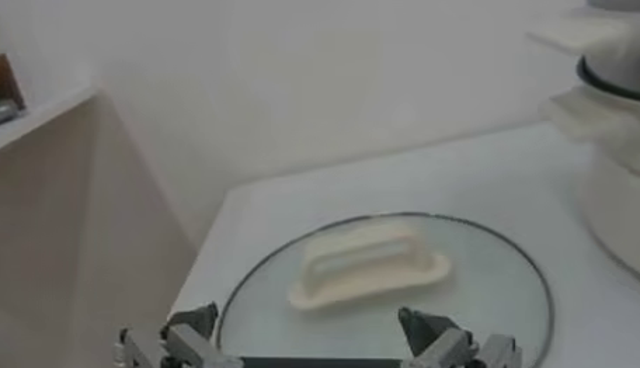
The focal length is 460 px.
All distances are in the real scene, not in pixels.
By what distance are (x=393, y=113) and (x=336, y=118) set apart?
8.2 centimetres

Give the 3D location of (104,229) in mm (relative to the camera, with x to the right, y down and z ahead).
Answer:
(-378, 80, 783)

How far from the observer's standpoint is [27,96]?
27.10 inches

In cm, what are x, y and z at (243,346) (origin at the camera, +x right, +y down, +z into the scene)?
(-6.8, 14.3, 39.9)

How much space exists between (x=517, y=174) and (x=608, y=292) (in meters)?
0.21

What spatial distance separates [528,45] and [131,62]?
21.62 inches

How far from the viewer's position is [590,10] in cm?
32.8

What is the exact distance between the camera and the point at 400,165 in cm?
64.3

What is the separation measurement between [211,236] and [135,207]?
0.24 metres

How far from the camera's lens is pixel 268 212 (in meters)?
0.62

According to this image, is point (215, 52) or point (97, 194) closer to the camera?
point (215, 52)

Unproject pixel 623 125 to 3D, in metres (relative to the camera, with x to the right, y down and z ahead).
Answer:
(0.197, -0.037, 0.311)

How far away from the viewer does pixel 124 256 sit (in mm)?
803

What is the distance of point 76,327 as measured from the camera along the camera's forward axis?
87.8cm

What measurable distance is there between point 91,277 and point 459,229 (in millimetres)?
677

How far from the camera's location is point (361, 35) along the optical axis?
632 millimetres

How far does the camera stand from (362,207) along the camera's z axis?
0.57m

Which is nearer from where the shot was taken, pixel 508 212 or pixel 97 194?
pixel 508 212

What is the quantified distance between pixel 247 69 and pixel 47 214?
44.8 cm

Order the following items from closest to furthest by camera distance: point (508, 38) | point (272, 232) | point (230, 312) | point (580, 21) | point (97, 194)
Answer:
point (580, 21), point (230, 312), point (272, 232), point (508, 38), point (97, 194)

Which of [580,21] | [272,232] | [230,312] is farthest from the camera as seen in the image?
[272,232]

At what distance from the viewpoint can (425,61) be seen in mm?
641

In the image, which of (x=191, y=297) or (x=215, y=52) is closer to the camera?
(x=191, y=297)
